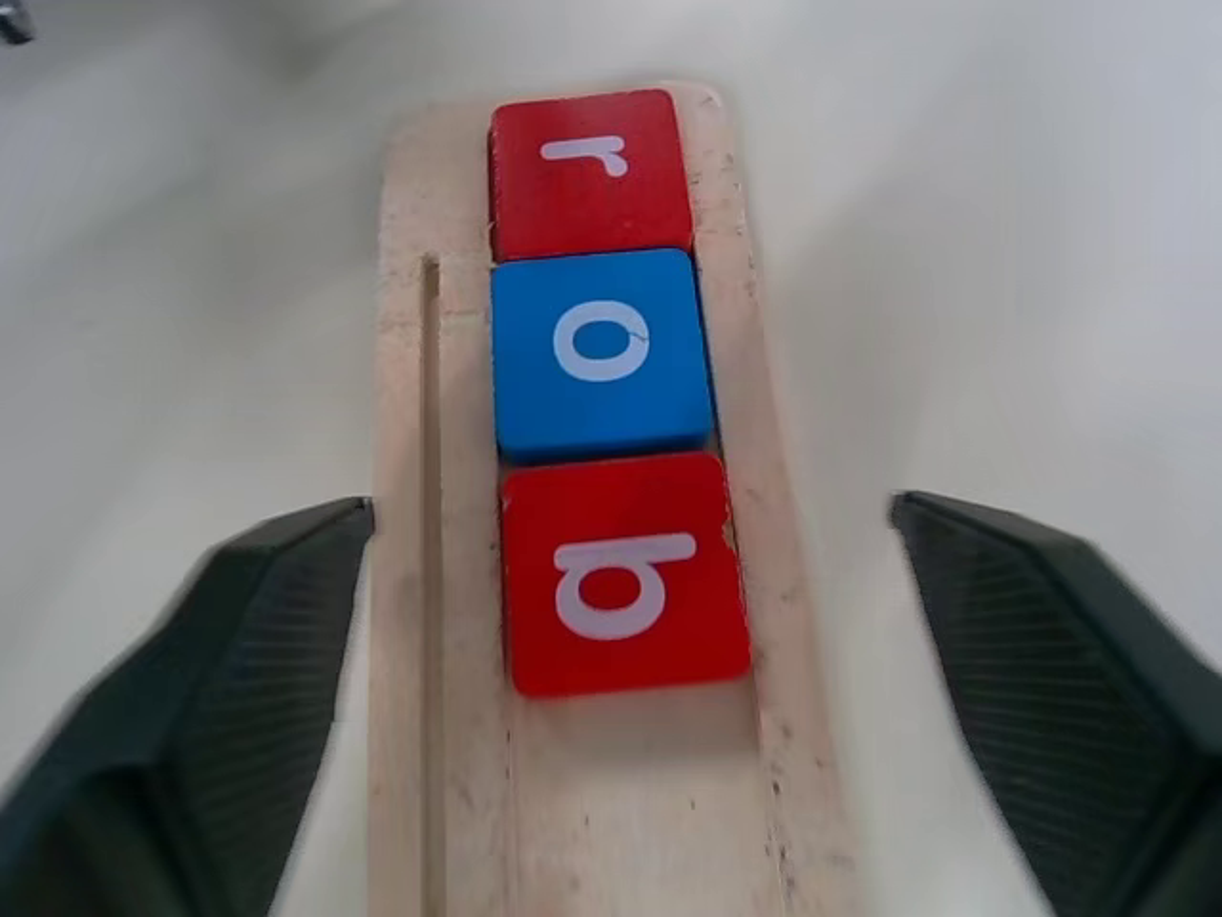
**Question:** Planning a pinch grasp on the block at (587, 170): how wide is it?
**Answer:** 1.3 in

